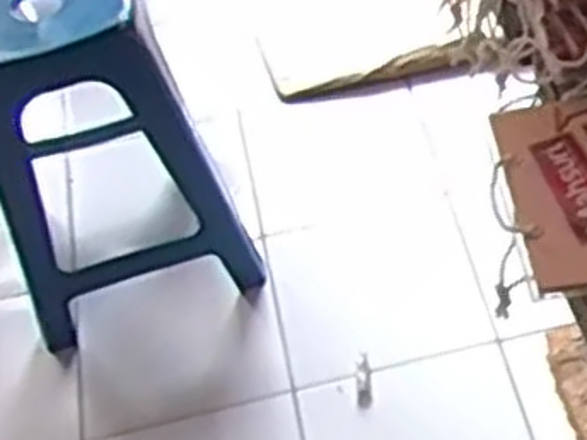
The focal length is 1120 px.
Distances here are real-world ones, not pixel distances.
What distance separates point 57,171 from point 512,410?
878 millimetres

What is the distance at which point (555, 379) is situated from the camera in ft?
5.09

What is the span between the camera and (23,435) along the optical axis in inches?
67.55

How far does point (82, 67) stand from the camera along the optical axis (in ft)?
4.86

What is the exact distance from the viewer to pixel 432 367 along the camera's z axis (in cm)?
161.2

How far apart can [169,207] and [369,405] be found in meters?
0.60

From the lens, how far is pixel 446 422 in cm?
155.3

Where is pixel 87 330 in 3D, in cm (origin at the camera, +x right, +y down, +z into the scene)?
(-31.2, 17.0, 175.6)

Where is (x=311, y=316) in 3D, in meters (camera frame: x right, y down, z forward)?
(0.034, 0.178, 2.063)

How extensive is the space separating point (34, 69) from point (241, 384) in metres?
0.57

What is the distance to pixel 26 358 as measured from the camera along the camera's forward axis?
6.034ft

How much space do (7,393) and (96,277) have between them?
235mm

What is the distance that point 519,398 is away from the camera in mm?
1543

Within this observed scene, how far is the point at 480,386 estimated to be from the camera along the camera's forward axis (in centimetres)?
157.5

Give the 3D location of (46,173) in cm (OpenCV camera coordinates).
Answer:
(-40.8, -7.6, 193.9)

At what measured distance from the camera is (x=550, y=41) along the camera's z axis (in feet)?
2.00
